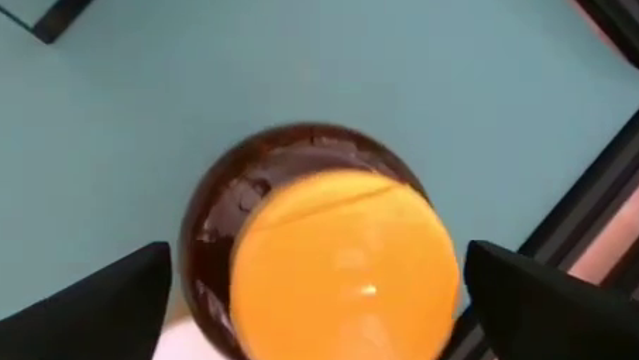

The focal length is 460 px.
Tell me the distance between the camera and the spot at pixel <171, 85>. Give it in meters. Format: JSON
{"estimate_m": 0.208}
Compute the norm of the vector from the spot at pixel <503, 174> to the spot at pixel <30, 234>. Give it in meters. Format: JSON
{"estimate_m": 0.233}
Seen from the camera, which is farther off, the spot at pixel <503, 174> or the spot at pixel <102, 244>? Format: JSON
{"estimate": "spot at pixel <503, 174>"}
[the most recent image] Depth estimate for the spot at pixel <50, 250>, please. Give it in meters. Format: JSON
{"estimate_m": 0.198}
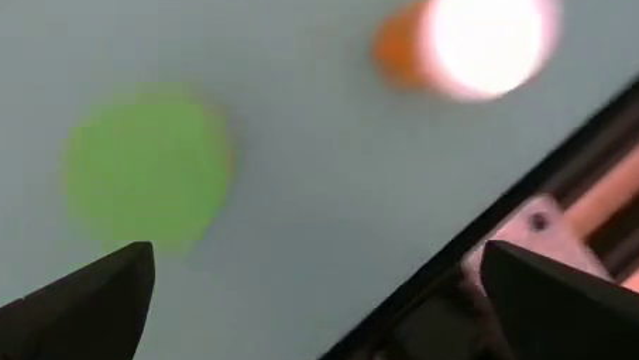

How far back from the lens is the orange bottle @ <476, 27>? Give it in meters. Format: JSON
{"estimate_m": 0.161}
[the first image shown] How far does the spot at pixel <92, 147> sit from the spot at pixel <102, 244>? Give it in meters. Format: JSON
{"estimate_m": 0.045}
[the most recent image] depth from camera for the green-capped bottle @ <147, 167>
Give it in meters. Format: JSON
{"estimate_m": 0.206}
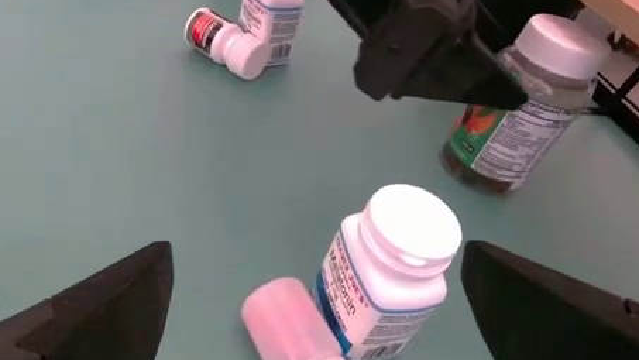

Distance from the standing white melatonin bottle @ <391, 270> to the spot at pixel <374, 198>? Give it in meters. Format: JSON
{"estimate_m": 0.030}
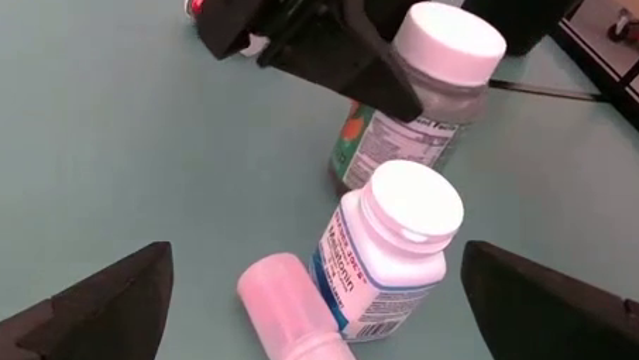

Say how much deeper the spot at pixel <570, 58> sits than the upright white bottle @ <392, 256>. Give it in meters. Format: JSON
{"estimate_m": 0.347}
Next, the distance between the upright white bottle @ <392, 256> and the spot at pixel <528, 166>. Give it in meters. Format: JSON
{"estimate_m": 0.234}
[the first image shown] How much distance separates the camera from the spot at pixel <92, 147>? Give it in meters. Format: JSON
{"estimate_m": 0.201}
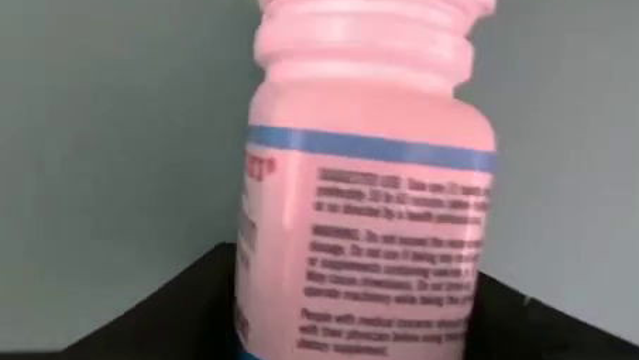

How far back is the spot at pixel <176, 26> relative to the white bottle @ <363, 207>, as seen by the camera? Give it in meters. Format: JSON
{"estimate_m": 0.031}
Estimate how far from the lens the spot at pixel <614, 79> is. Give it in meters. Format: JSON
{"estimate_m": 0.146}
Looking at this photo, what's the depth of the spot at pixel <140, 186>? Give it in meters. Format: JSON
{"estimate_m": 0.101}
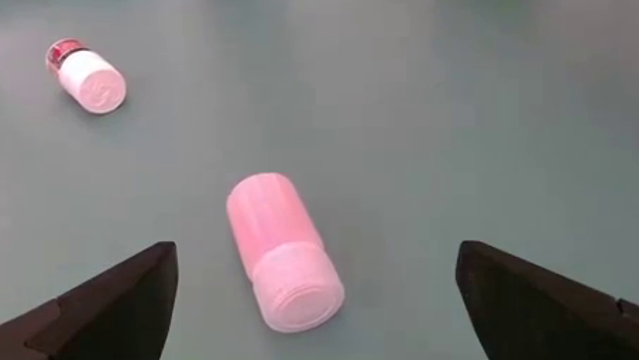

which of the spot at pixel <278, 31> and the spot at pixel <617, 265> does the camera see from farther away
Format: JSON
{"estimate": "spot at pixel <278, 31>"}
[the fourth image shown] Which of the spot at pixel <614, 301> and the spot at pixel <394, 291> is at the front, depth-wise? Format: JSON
{"estimate": "spot at pixel <614, 301>"}
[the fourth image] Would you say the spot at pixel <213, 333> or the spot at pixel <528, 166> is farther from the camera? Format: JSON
{"estimate": "spot at pixel <528, 166>"}
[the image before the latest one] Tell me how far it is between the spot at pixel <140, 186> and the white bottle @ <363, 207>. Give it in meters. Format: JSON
{"estimate_m": 0.059}
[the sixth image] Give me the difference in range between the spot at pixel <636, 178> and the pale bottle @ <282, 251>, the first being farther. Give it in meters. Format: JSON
{"estimate_m": 0.055}
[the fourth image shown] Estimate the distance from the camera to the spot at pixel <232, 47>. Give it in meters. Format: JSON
{"estimate_m": 0.192}
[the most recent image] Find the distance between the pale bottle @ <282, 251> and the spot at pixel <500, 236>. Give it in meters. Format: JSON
{"estimate_m": 0.099}
